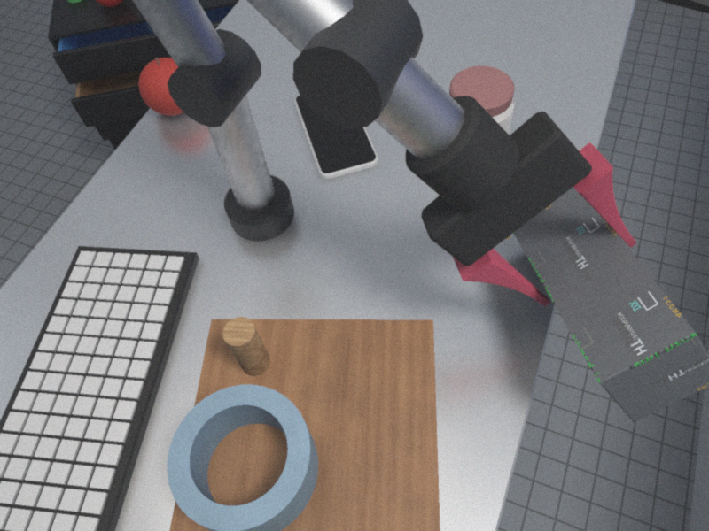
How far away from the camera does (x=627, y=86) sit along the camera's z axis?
5.254 ft

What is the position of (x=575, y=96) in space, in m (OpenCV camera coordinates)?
(0.264, -0.202, 0.692)

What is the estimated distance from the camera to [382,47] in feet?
0.973

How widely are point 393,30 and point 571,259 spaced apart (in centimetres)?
23.9

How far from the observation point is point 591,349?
1.306ft

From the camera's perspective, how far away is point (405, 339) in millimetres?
537

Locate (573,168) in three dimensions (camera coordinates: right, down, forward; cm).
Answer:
(14.0, -6.2, 37.2)

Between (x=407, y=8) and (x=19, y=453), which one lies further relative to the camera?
(x=19, y=453)

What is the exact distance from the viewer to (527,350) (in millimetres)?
522

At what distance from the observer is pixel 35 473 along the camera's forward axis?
1.569 feet

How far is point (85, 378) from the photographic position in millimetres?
525

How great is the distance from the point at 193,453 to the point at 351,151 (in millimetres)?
366

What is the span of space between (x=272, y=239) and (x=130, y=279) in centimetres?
14.6

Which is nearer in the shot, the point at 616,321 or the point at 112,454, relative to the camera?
the point at 616,321

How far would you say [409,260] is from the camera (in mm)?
584

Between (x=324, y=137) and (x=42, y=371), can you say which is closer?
(x=42, y=371)

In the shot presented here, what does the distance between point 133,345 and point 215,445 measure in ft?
0.409
